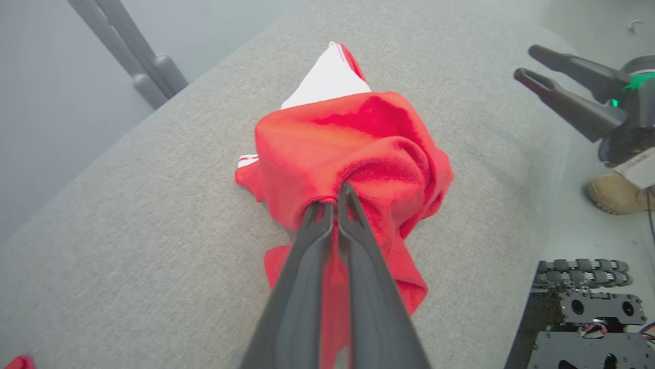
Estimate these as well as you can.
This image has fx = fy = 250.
<question>Which is nearest the camera out of the spot at (206, 299) and the spot at (540, 109)?</question>
<answer>spot at (206, 299)</answer>
<question>What is the distance between the camera and the spot at (113, 240)? (Unit: centimeters)</question>
<answer>24.8</answer>
<question>the spot at (173, 355) vs the spot at (507, 321), which is further away</question>
<answer>spot at (507, 321)</answer>
<question>Along the viewing direction, how far away is the spot at (233, 314)? (Unit: centimeters)</question>
<answer>21.9</answer>
